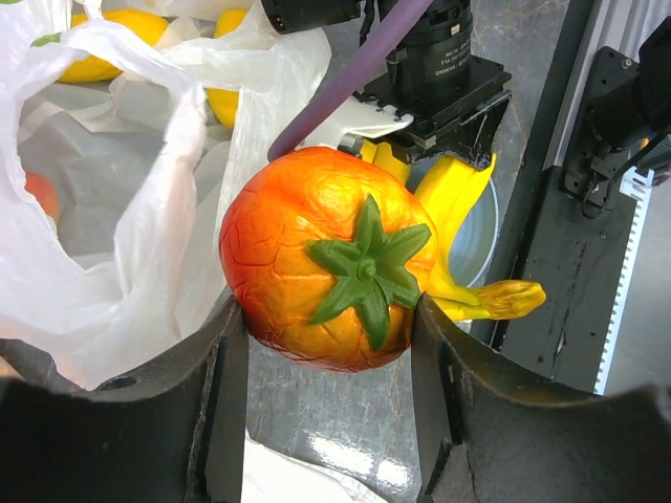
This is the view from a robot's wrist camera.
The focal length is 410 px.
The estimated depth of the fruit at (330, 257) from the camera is 0.12 meters.
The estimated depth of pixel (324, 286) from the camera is 0.12 meters.
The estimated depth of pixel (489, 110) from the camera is 0.30 meters.
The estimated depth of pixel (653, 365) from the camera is 0.45 meters.
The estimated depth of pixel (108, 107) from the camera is 0.36 meters.
